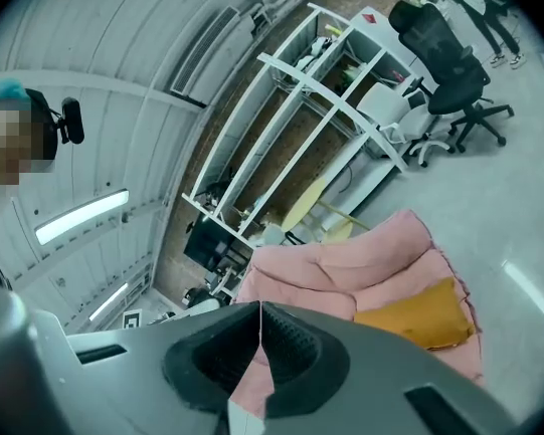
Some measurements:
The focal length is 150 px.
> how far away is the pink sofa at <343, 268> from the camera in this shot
Approx. 53.5cm.
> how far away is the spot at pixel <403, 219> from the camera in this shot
Approx. 40.6cm.
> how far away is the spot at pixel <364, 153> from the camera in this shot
Approx. 188.6cm.
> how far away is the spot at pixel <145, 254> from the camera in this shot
Approx. 334.2cm.
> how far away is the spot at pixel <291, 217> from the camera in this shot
Approx. 140.4cm.
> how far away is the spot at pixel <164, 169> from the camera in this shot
Approx. 236.3cm.
